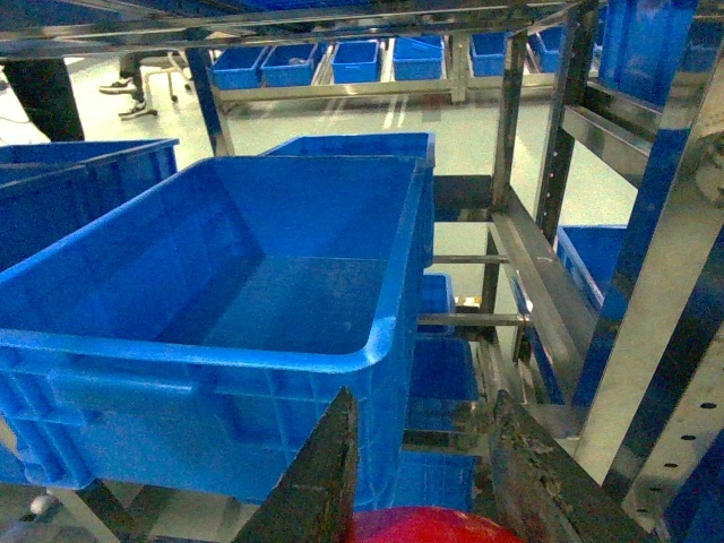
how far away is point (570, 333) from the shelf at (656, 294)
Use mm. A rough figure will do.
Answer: 277
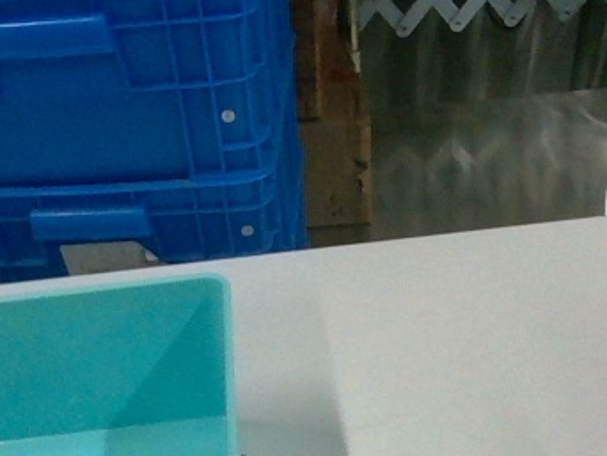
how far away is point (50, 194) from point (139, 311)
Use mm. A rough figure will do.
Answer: 268
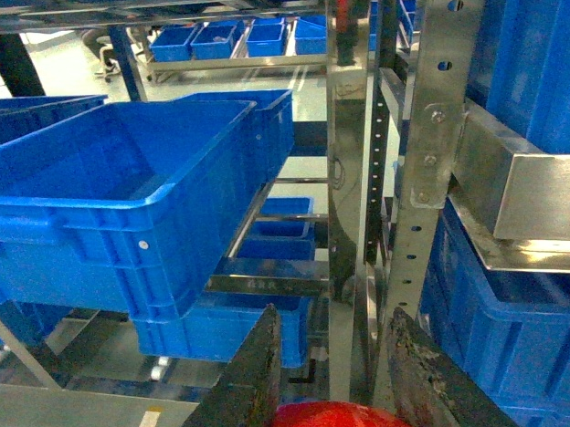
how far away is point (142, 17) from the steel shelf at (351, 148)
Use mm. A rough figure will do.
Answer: 716
